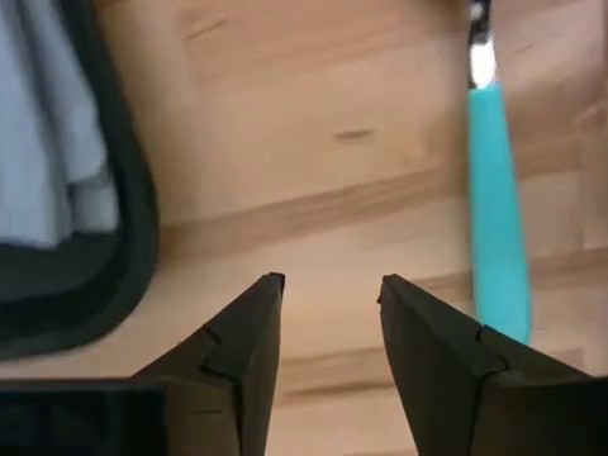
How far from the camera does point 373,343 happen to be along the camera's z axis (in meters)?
0.18

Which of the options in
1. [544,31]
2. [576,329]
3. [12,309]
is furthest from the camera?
[12,309]

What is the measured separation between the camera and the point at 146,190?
146 millimetres

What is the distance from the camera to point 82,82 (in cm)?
13.8

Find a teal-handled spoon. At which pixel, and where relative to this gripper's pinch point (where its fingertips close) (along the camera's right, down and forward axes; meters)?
(493, 217), offset (0.055, -0.022, 0.031)

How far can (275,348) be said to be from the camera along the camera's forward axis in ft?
0.29

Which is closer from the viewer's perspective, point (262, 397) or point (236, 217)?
point (262, 397)

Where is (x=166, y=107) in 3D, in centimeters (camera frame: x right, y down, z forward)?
(-5.2, -4.6, 15.4)

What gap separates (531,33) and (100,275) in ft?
0.61

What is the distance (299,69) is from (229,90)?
27 millimetres

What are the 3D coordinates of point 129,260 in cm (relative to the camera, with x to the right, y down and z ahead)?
(-6.7, 1.2, 15.7)

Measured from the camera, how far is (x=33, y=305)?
18.6 centimetres

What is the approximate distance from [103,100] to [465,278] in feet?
0.49

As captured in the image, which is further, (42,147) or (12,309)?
(12,309)

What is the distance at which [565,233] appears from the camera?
5.96 inches

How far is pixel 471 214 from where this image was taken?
0.15 meters

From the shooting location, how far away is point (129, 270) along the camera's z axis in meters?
0.16
